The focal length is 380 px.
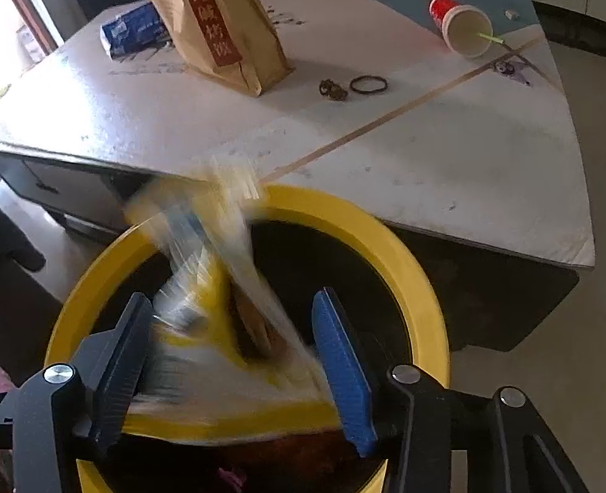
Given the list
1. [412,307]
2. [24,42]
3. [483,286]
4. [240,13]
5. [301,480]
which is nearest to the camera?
[412,307]

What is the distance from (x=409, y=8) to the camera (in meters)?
0.594

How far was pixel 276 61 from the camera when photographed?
19.62 inches

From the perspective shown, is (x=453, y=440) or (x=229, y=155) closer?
(x=453, y=440)

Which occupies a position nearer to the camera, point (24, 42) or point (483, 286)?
point (483, 286)

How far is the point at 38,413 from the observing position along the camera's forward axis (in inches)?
2.21

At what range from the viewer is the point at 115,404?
0.237ft

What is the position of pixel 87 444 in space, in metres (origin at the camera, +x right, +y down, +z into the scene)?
(-0.040, 0.041, 0.059)

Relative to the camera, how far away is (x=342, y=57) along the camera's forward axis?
0.525 metres

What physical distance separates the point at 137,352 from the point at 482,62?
0.579 meters

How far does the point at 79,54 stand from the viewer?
0.796 metres

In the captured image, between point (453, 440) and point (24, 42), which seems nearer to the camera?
point (453, 440)

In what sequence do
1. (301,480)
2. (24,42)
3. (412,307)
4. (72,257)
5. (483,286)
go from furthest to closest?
(24,42), (72,257), (483,286), (301,480), (412,307)

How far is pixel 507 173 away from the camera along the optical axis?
0.363 meters

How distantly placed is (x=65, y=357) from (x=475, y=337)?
49.9 cm

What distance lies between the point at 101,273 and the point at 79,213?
0.625 meters

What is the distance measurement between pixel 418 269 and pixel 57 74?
0.981 meters

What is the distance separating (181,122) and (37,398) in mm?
502

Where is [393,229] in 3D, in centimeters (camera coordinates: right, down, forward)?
(8.8, -1.5, 35.9)

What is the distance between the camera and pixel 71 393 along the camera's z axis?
2.59 inches

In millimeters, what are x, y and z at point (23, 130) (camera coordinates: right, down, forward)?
(-590, -245, 622)

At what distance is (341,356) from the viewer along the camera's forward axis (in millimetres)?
94

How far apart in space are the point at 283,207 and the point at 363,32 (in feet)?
1.483
